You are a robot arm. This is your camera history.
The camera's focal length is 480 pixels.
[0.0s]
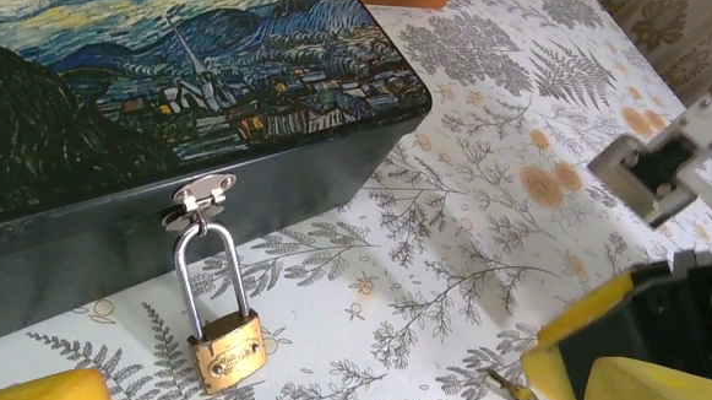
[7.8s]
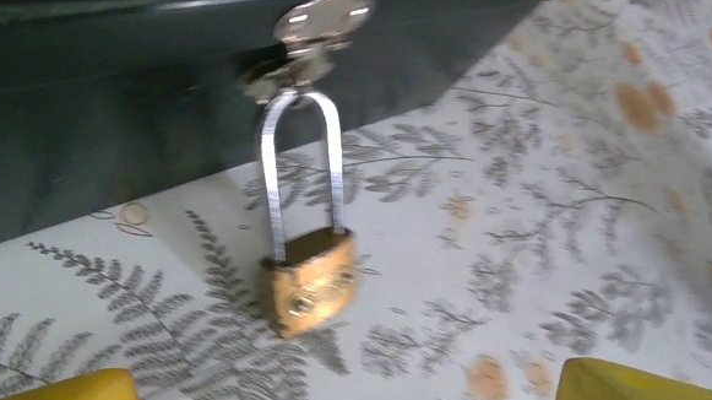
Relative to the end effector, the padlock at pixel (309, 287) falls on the left.
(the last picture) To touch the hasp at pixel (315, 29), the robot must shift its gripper 0.6 cm left, 6.3 cm up and 3.5 cm forward.
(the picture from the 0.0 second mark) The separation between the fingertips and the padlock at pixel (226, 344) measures 10.9 cm.
